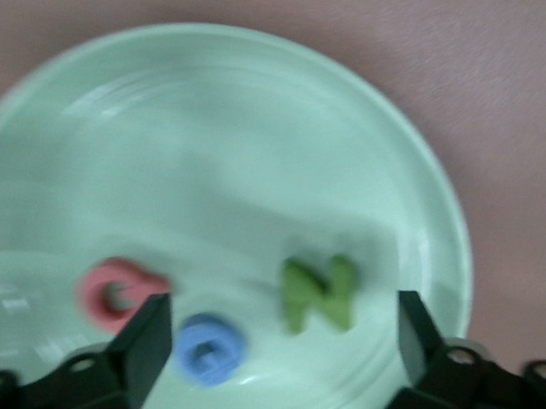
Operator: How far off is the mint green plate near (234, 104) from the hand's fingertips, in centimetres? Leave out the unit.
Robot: 8.0
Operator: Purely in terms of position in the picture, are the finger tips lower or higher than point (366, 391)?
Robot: higher
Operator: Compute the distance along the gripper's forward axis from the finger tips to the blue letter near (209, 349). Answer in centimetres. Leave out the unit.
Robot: 1.9
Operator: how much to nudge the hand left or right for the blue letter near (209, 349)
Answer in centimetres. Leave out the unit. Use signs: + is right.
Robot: -3.4
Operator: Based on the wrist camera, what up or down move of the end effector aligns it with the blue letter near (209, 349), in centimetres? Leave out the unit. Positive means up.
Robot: -3.2
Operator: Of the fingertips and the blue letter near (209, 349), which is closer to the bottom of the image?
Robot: the blue letter near (209, 349)
